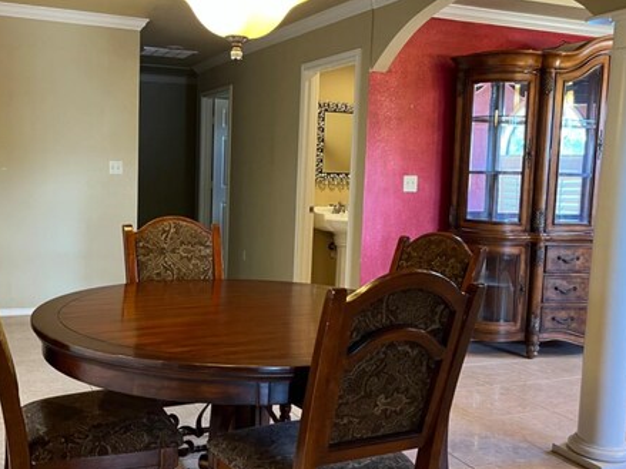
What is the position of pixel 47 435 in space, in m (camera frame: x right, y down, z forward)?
(-0.73, 0.55, 1.87)

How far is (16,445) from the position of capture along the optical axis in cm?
178

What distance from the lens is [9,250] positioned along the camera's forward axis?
530 centimetres

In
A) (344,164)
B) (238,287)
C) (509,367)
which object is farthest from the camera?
(344,164)

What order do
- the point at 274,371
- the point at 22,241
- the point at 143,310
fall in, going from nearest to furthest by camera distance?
the point at 274,371 < the point at 143,310 < the point at 22,241

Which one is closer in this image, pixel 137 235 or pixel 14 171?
pixel 137 235

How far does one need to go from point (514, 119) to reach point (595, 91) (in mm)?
562

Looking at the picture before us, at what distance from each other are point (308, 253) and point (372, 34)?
5.75 feet

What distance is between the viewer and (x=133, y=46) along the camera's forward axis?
18.2ft

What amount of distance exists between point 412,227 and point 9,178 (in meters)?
3.05

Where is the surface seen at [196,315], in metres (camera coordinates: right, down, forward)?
(-0.38, 0.26, 2.25)

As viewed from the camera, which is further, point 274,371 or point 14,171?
point 14,171

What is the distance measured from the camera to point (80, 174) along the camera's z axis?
216 inches

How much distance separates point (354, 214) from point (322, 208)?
4.94ft

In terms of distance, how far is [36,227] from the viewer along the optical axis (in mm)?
5374

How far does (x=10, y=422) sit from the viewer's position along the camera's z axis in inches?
69.9

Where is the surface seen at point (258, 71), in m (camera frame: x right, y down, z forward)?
(-0.48, -1.44, 6.24)

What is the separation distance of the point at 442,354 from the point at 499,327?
3.17 m

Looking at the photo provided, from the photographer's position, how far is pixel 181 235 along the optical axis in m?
3.10

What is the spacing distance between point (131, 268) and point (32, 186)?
9.19ft

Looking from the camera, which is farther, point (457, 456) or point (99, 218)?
point (99, 218)

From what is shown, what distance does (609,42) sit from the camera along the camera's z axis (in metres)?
4.63

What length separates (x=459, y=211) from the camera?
4.84 metres
